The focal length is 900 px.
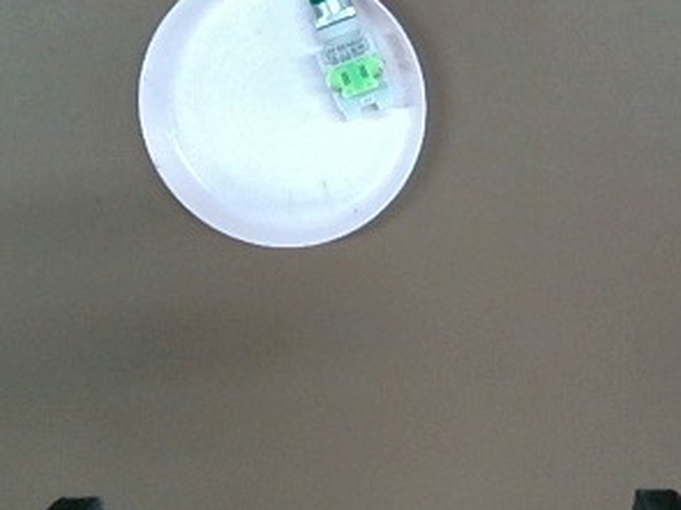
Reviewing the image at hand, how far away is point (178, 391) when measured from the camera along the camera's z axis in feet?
2.155

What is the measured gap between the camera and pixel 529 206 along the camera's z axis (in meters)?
0.591

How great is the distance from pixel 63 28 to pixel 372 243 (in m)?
0.248

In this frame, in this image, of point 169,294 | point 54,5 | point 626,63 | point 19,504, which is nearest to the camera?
point 626,63

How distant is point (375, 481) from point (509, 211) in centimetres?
21.9

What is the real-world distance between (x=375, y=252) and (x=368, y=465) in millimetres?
157

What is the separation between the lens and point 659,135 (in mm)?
567

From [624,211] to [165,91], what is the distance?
1.030ft

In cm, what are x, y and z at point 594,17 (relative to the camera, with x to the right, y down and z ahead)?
(16.3, -15.3, 55.3)

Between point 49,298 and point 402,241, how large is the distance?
9.84 inches

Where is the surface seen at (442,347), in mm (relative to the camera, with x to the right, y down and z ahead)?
(71, 63, 624)

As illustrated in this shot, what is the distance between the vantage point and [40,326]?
65.6 cm

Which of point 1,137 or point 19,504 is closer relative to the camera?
point 1,137

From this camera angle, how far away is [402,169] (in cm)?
58.0

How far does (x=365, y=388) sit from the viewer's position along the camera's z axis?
2.098 ft

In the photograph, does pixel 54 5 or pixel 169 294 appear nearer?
pixel 54 5

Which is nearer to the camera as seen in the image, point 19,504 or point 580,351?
point 580,351

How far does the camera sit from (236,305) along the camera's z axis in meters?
0.635

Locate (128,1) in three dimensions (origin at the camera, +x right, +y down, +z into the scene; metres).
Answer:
(-0.138, -0.166, 0.587)

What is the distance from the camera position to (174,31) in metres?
0.577

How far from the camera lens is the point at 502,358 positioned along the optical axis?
2.039 feet

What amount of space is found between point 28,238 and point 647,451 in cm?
45.6

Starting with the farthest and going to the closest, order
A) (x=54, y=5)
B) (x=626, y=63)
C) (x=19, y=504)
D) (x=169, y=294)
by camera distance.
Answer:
(x=19, y=504)
(x=169, y=294)
(x=54, y=5)
(x=626, y=63)
